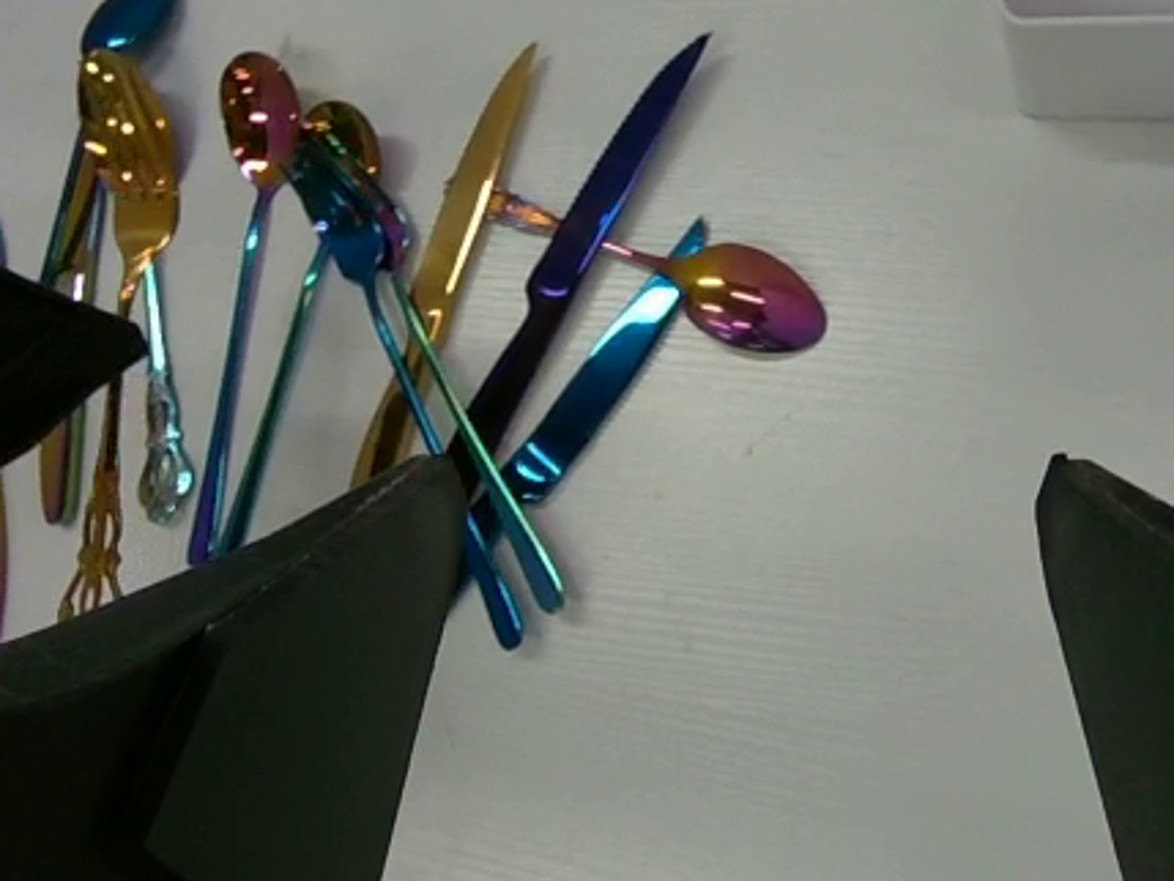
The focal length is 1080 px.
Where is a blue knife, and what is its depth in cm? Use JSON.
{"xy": [554, 280], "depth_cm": 39.8}
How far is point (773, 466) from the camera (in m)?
0.37
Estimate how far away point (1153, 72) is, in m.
0.33
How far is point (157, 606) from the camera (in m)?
0.09
